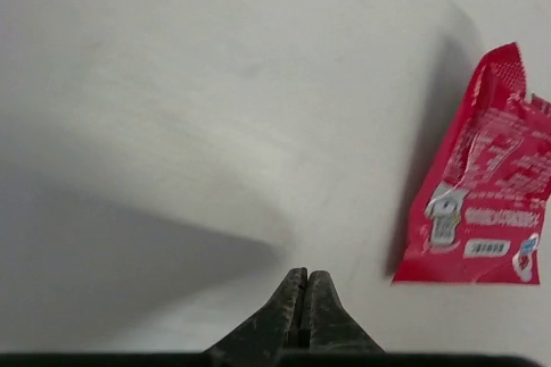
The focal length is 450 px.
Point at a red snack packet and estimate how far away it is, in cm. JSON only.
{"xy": [477, 209], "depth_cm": 18.8}
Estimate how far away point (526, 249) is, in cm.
21.2
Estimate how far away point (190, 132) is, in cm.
12.8
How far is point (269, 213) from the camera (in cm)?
15.0
